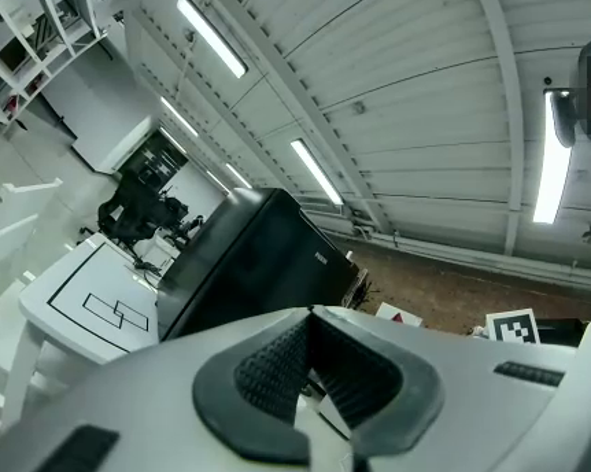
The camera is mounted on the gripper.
Query: What distance separates pixel x=272, y=45 from the camera? Measure in feet. Digits only.
Result: 5.4
Query: What distance separates pixel x=440, y=66 from the camera? Measure in feet. Digits only.
Result: 3.4
Query: What distance separates pixel x=401, y=233 from the camera? Measure in feet. Digits only.
Result: 11.3
Query: What distance separates pixel x=413, y=122 from the camera? Measure in feet. Digits only.
Result: 5.3
Query: What distance separates pixel x=295, y=321 from the camera? Measure in feet. Digits only.
Result: 0.3
Query: What distance separates pixel x=255, y=231 from the camera? Measure in feet. Digits only.
Result: 1.5
Query: Find the depth of pixel x=252, y=85. Measure in feet. Digits only.
Result: 7.8
